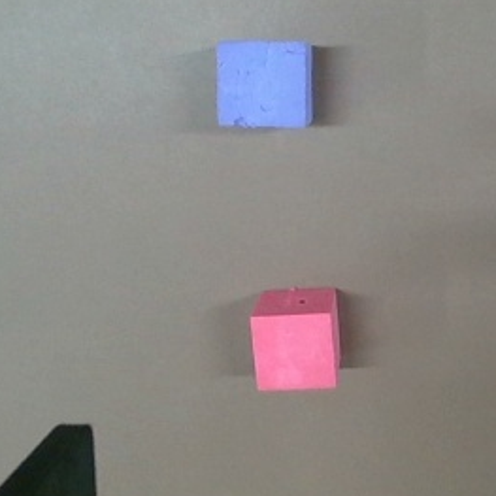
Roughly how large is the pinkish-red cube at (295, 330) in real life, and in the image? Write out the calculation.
Physical size ≈ 7.8 cm
Opposite edges: (295, 289), (295, 389)
Size in the image = 389 − 289 = 100 px
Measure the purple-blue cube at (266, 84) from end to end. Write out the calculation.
Physical size ≈ 6.4 cm
Opposite edges: (217, 84), (310, 84)
Size in the image = 310 − 217 = 93 px
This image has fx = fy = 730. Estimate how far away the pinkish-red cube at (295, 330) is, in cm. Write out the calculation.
Depth = focal length × physical size / size in the image = 730 × 7.8 / 100 = 56.9 cm
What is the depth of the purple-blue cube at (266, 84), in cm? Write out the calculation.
Depth = focal length × physical size / size in the image = 730 × 6.4 / 93 = 50.2 cm
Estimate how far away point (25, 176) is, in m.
0.580
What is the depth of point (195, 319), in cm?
59.9
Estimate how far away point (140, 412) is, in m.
0.616
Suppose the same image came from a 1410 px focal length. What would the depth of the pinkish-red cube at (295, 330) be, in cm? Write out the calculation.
Depth = focal length × physical size / size in the image = 1410 × 7.8 / 100 = 110.0 cm
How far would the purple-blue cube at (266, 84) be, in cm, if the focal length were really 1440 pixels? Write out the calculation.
Depth = focal length × physical size / size in the image = 1440 × 6.4 / 93 = 99.1 cm
